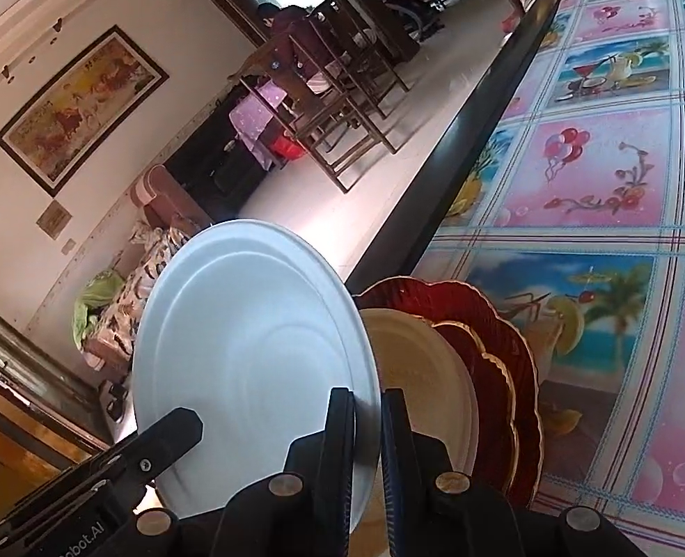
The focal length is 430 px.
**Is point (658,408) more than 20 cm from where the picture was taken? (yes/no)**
No.

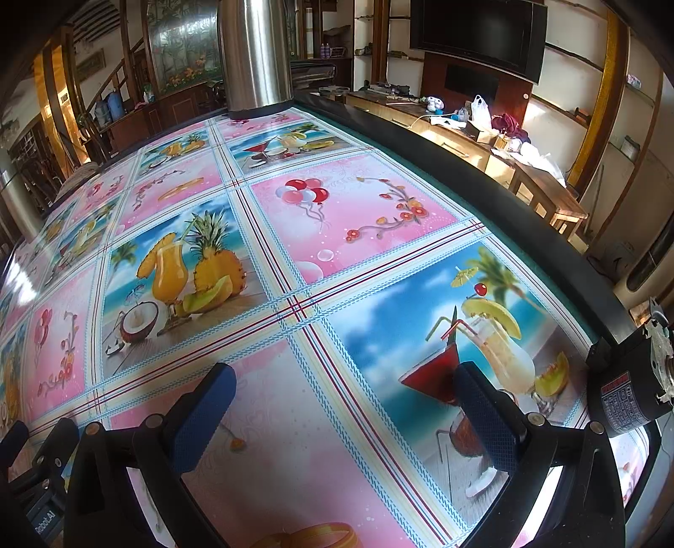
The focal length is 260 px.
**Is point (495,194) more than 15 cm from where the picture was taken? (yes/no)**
Yes.

